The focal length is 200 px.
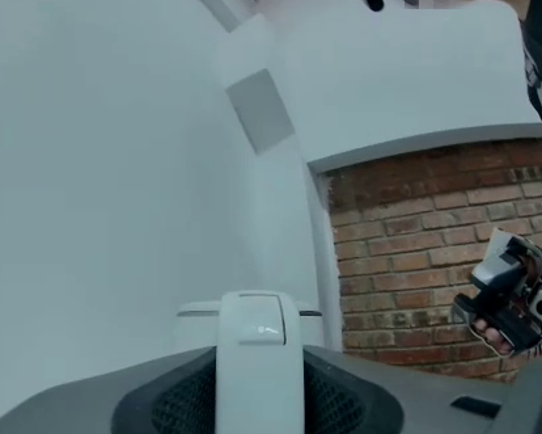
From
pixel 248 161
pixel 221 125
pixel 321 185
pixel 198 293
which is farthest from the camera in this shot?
pixel 321 185

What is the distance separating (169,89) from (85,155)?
22.6 centimetres

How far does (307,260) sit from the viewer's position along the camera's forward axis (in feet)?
1.485

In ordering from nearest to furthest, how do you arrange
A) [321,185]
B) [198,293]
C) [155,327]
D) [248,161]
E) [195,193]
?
[155,327] → [198,293] → [195,193] → [248,161] → [321,185]

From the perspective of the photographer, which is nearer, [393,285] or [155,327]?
[155,327]

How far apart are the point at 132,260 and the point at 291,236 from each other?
35.9cm

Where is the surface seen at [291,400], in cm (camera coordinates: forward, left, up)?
(6.4, -1.1, -7.9)

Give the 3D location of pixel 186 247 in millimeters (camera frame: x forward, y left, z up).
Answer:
(282, 129, -44)

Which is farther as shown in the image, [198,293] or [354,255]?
[354,255]

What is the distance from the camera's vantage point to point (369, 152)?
1.800 feet

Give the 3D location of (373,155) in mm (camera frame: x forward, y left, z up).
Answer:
(560, -303, 187)

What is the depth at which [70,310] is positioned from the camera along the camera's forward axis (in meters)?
0.119

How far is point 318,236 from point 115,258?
0.452 metres

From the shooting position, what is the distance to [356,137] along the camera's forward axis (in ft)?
1.753

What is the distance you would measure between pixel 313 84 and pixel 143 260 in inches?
29.15

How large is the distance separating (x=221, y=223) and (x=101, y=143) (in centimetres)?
24.3

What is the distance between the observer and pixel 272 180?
553 mm

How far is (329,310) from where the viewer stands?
1.564 ft

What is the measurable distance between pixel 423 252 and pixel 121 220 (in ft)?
2.253

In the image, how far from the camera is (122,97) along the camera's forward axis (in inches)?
8.89

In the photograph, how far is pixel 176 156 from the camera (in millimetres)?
306

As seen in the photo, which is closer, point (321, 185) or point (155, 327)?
point (155, 327)

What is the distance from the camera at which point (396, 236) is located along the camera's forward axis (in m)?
0.541
